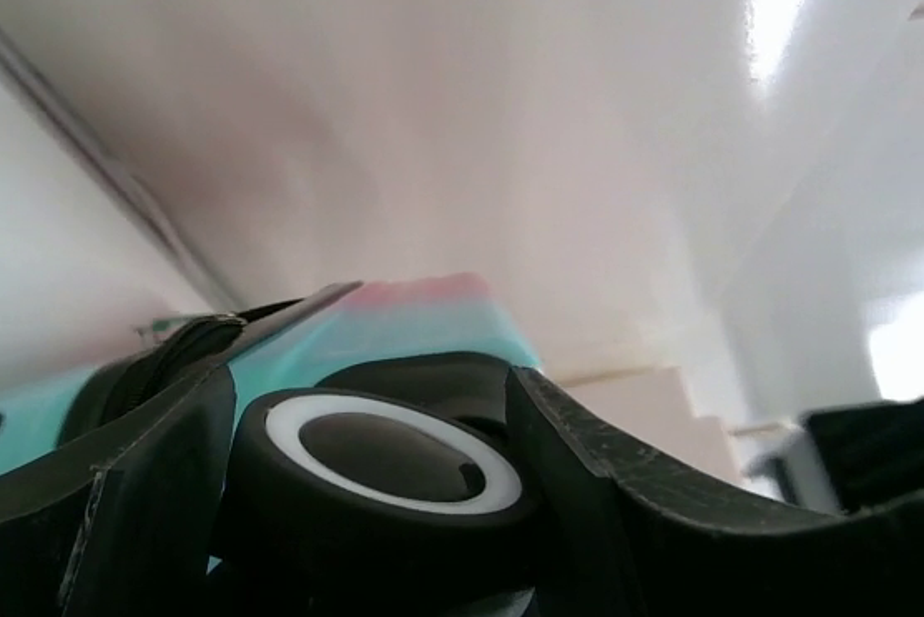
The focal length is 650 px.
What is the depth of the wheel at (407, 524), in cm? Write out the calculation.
Physical span: about 5.2 cm
Opposite edges: (226, 485), (523, 550)
Apparent span = sqrt((523 - 226)^2 + (550 - 485)^2) = 304 px
Depth = focal length * physical span / apparent span = 650 * 5.2 / 304 = 11.1 cm
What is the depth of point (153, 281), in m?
0.47
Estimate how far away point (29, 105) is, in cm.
35.9
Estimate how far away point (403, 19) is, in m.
0.39
